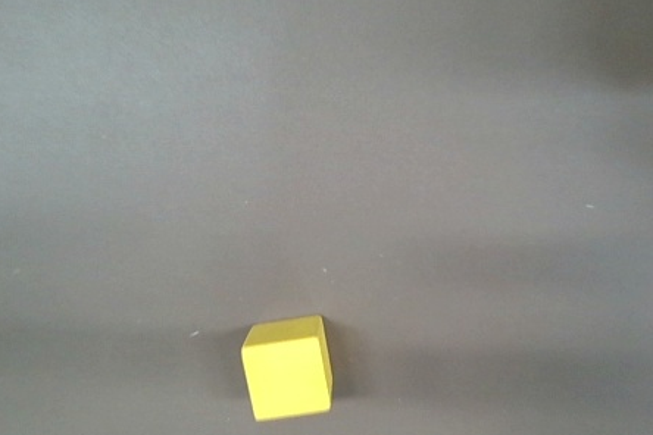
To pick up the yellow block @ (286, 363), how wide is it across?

Approx. 53 mm

